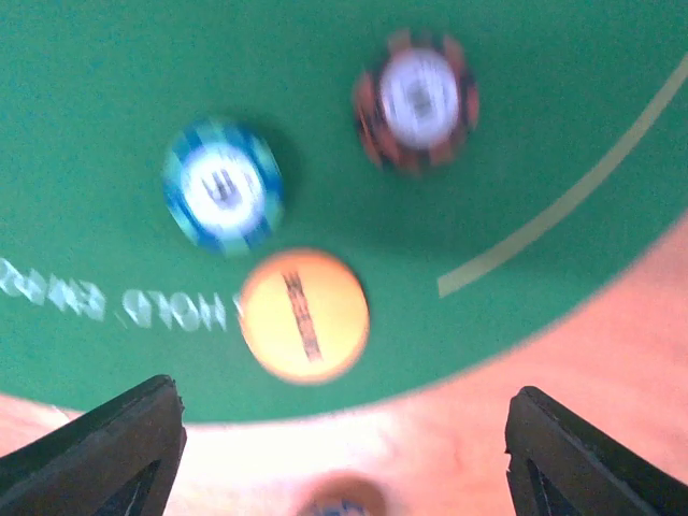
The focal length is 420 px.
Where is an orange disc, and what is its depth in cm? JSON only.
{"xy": [304, 317], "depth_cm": 16.0}
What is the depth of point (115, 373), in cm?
16.8
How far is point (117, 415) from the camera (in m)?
0.070
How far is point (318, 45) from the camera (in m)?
0.151
